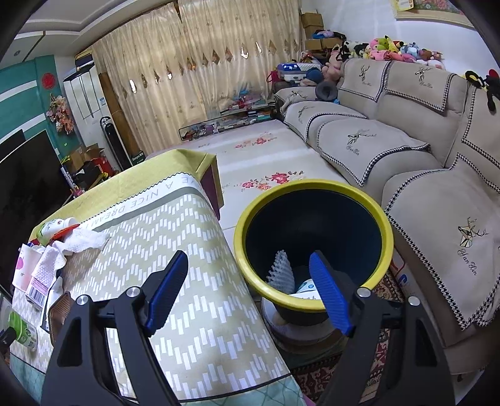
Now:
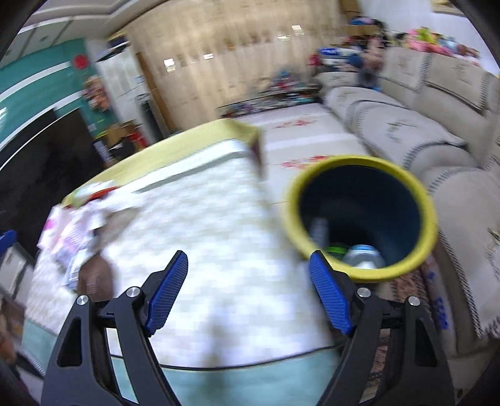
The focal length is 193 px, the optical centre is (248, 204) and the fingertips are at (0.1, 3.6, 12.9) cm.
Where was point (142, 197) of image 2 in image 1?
[101, 237]
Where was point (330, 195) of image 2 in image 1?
[284, 221]
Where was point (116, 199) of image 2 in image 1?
[77, 238]
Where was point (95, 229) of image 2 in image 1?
[59, 269]
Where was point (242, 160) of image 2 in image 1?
[190, 196]
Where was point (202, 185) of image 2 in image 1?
[154, 224]
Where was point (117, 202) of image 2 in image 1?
[78, 242]
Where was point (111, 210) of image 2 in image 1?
[73, 250]
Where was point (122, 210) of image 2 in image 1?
[83, 250]
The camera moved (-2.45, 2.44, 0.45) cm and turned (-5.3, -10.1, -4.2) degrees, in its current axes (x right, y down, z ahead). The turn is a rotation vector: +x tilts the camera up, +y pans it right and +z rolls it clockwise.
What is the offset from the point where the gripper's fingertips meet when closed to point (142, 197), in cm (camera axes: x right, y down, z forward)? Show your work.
In image 1: (101, 237)
Lens distortion: too large to triangulate
Depth by eye ≈ 30.3 cm
Right of the camera ≈ -18.6 cm
Down from the camera ≈ -1.1 cm
From the fingertips = (right, down, depth) − fingertips = (-18.6, -1.1, 30.3) − (0.1, 3.6, 12.9) = (-18.7, -4.7, 17.4) cm
Between the fingers? no
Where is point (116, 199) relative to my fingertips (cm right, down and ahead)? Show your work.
In image 1: (77, 238)
Lens distortion: too large to triangulate
Depth by eye ≈ 25.8 cm
Right of the camera ≈ -21.3 cm
Down from the camera ≈ -0.7 cm
From the fingertips = (right, down, depth) − fingertips = (-21.3, -0.7, 25.8) − (0.1, 3.6, 12.9) = (-21.4, -4.3, 12.9) cm
Between the fingers? no
